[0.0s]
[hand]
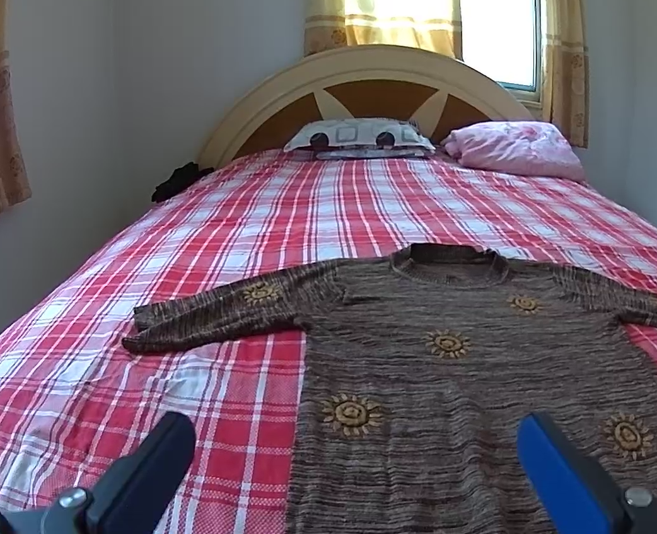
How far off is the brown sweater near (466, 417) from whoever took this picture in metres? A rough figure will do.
Roughly 0.3m.
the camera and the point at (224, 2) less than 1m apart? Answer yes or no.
No.
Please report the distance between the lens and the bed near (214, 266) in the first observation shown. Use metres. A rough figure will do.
Roughly 0.6m.
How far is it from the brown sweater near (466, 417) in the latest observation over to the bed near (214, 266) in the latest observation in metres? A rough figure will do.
Roughly 0.5m.
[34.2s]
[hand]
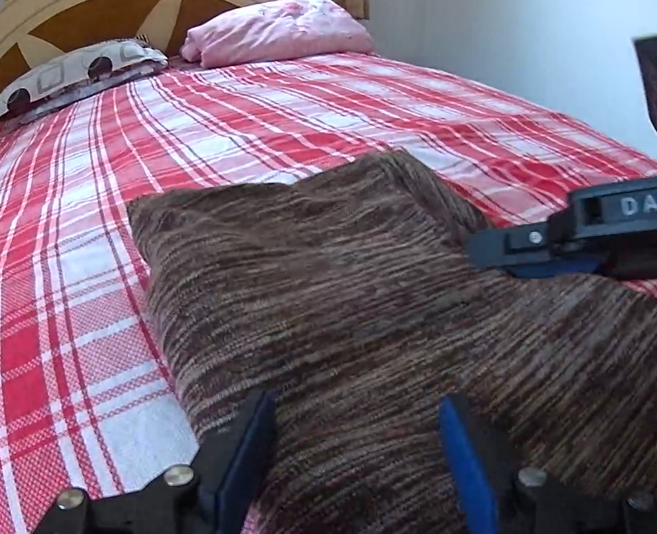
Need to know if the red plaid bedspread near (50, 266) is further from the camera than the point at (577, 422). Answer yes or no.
Yes.
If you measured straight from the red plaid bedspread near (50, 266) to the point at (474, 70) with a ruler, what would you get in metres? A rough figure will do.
Roughly 1.9m.
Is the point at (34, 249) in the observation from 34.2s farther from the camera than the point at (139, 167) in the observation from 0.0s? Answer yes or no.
No.
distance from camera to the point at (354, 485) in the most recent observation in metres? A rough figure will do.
Roughly 0.1m.
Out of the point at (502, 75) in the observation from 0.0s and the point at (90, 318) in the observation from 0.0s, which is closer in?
The point at (90, 318) in the observation from 0.0s.
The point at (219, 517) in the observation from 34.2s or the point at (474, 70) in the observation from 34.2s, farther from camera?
The point at (474, 70) in the observation from 34.2s.
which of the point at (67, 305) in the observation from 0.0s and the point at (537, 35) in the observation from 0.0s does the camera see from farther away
The point at (537, 35) in the observation from 0.0s.
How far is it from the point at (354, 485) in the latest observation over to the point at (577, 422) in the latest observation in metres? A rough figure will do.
Roughly 0.1m.
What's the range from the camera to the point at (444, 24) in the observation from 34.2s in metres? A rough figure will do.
Roughly 1.6m.
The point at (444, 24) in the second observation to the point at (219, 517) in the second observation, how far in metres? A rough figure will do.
Roughly 2.1m.
